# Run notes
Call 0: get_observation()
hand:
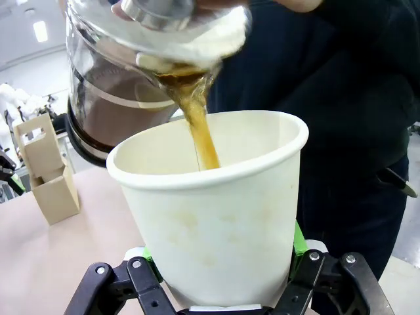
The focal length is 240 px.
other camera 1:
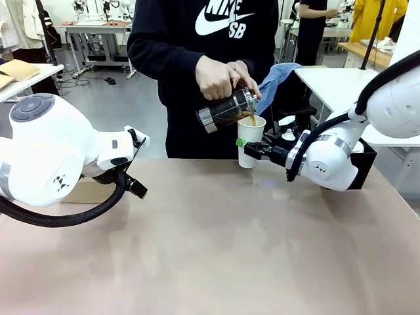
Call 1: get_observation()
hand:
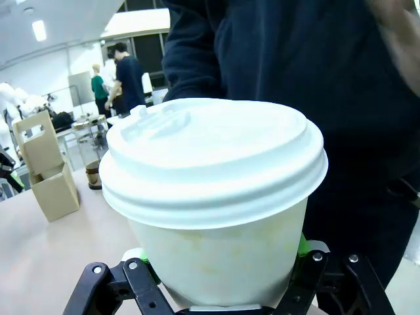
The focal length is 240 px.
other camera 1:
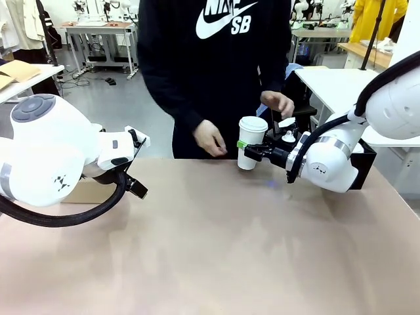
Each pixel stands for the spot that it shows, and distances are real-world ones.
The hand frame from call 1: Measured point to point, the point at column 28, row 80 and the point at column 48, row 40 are 138.4 centimeters apart.
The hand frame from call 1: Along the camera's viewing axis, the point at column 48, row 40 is 395.6 centimeters out.
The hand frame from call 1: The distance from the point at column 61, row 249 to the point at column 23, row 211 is 28.3 centimeters.
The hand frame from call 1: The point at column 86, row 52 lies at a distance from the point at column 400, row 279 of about 716.1 centimeters.
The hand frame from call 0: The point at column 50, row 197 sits 41.8 centimeters from the camera.
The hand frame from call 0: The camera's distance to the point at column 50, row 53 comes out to 475.0 centimeters.
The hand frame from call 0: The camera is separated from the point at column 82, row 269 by 29.7 centimeters.
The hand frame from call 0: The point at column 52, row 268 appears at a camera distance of 29.8 centimeters.
